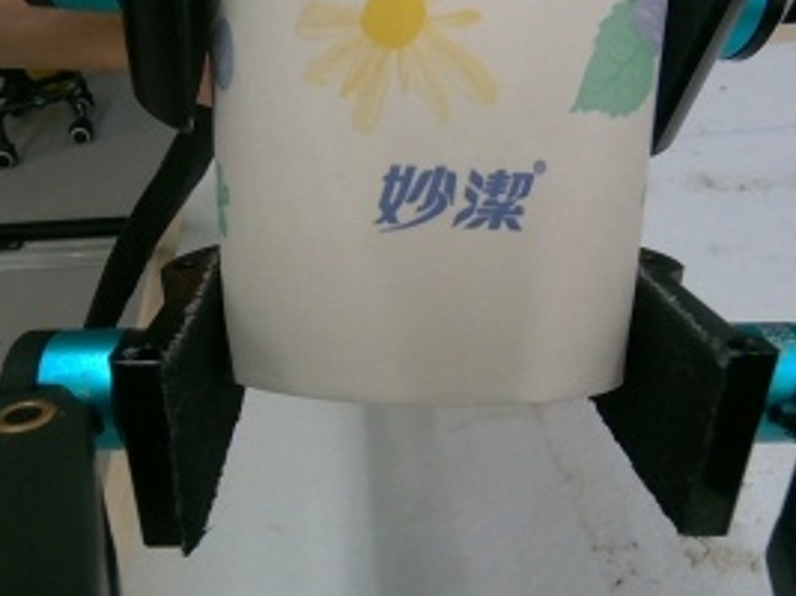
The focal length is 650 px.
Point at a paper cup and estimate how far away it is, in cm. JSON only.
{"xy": [436, 93], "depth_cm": 6.7}
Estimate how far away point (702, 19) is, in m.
0.084
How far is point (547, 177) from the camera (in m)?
0.070
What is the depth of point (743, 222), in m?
0.317
